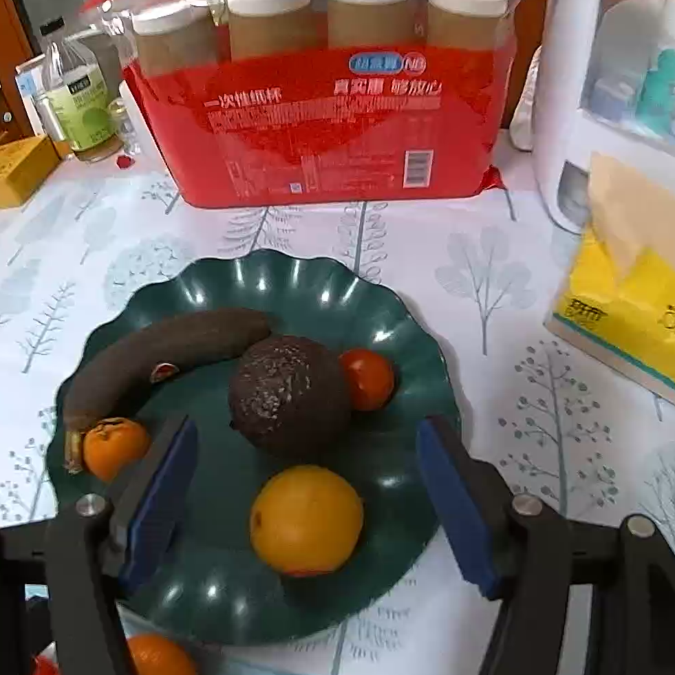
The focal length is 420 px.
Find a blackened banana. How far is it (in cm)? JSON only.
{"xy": [162, 350], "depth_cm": 24.0}
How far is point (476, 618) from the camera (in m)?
0.158
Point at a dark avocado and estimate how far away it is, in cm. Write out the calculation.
Pixel: (288, 395)
Edge pixels: (233, 376), (351, 419)
Apparent size = √((351 − 233)² + (419 − 376)²) = 126 px
Real size ≈ 6.1 cm
Distance = focal length × real size ÷ apparent size = 420 × 6.1 ÷ 126 = 20.3 cm
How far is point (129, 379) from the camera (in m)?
0.233
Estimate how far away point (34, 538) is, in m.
0.063
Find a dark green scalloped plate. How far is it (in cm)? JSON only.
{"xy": [236, 601], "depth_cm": 16.9}
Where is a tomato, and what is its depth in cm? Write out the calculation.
Pixel: (367, 378)
Edge pixels: (362, 348), (380, 409)
Apparent size = √((380 − 362)² + (409 − 348)²) = 64 px
Real size ≈ 3.4 cm
Distance = focal length × real size ÷ apparent size = 420 × 3.4 ÷ 64 = 22.3 cm
